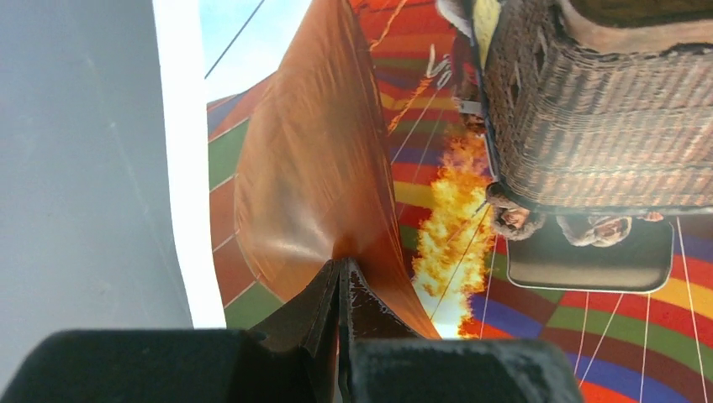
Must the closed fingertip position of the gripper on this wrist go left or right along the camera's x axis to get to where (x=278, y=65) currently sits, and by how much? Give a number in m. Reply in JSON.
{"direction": "left", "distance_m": 0.018}

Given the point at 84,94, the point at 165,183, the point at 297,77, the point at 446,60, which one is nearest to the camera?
the point at 446,60

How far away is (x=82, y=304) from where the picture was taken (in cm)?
14.7

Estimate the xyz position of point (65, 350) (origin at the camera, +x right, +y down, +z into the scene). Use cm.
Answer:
(-2.6, 1.3, 3.2)

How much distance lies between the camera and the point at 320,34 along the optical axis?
0.103 metres

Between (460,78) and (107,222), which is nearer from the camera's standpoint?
(460,78)

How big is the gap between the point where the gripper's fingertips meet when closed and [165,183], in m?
0.087

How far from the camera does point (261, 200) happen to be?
139 mm

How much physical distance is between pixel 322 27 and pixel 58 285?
137mm

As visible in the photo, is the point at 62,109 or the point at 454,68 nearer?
the point at 454,68

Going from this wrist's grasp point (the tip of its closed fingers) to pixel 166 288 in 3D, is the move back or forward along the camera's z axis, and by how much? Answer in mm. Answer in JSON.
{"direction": "forward", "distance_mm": 40}

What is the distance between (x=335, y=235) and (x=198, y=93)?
2.76 inches

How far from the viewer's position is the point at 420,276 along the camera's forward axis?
0.419 ft

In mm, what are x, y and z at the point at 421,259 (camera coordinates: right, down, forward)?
(21, 19, 124)

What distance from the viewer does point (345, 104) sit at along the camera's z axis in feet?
0.357

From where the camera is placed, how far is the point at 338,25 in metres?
0.101

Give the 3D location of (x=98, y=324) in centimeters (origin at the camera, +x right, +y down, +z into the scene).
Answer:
(-11.5, 5.2, 15.6)

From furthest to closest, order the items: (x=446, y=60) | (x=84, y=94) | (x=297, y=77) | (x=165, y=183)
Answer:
(x=165, y=183) > (x=84, y=94) > (x=297, y=77) > (x=446, y=60)

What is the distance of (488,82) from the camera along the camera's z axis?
0.086 meters

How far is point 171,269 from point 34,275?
0.201 feet

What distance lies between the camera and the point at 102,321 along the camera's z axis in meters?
0.157

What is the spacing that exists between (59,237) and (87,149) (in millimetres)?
35

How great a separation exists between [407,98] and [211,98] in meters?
0.071

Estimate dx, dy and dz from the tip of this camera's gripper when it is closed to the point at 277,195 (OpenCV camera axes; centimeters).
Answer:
(-2.4, -2.9, -1.3)

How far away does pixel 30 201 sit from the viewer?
0.123 m

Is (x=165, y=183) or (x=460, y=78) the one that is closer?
(x=460, y=78)

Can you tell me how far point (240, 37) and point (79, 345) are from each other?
0.103 metres
